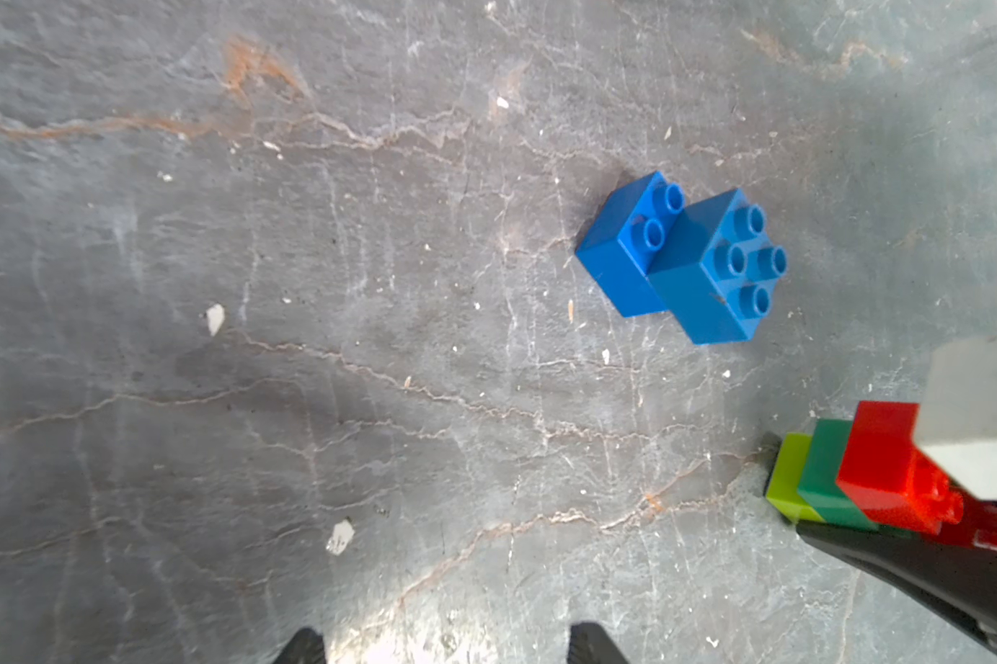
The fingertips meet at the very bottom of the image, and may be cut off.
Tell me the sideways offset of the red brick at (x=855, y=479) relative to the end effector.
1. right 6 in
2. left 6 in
1
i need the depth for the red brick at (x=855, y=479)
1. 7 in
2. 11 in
1
